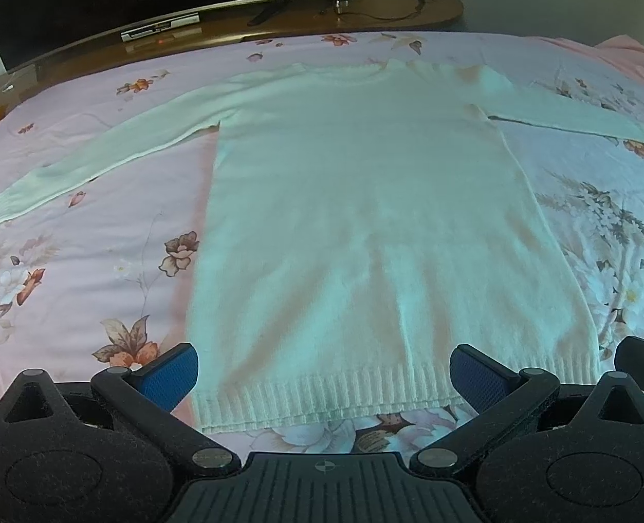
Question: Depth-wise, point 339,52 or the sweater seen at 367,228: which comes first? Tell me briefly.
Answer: The sweater seen at 367,228 is closest.

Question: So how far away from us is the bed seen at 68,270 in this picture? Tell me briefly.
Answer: It's about 13.5 inches away.

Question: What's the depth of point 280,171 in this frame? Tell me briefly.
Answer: About 16.1 inches from the camera.

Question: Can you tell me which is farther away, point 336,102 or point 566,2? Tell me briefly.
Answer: Point 566,2 lies farther out.

